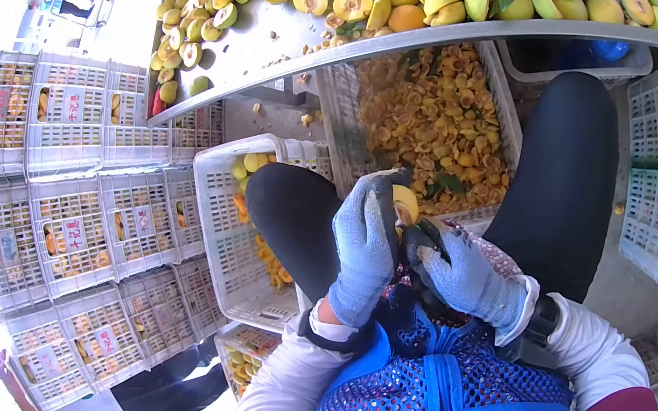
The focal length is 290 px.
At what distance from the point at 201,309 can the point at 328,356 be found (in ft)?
3.329

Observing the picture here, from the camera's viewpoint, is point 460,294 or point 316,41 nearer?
point 460,294

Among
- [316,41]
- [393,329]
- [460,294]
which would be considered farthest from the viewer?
[316,41]

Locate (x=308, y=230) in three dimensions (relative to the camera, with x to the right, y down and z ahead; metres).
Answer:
(-0.033, 0.039, 0.458)

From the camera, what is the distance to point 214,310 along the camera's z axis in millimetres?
1152

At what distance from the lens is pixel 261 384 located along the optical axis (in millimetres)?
303

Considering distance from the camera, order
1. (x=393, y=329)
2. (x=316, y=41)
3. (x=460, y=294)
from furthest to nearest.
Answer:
(x=316, y=41) > (x=393, y=329) > (x=460, y=294)

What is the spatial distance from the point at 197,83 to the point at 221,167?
384 millimetres

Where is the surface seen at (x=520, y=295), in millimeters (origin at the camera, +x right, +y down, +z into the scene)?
(190, 96, 232)

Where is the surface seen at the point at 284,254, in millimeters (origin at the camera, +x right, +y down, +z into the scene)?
(-74, 80, 463)

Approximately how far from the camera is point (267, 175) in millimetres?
466

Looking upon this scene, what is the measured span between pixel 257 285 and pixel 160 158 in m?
0.578

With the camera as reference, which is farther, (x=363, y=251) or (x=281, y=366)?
(x=281, y=366)

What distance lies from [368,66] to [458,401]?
2.391 ft

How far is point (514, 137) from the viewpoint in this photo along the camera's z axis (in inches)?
15.60

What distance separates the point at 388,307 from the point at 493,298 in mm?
131

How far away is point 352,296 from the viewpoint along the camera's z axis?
0.921 ft

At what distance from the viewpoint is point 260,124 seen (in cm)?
102.2

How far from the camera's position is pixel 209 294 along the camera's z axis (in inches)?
44.54

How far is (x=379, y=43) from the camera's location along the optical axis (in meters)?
0.327

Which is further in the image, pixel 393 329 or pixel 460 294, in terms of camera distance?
pixel 393 329

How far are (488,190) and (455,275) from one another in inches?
17.98

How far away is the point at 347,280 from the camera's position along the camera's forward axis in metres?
0.285
